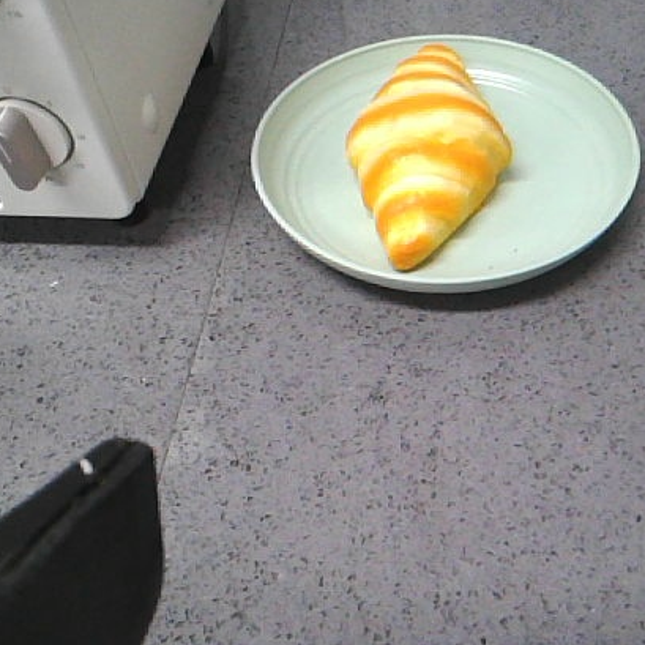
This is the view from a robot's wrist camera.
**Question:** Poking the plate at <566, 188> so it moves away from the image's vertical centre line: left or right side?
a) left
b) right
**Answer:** a) left

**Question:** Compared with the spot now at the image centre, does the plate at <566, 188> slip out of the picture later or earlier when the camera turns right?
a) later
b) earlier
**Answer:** a) later

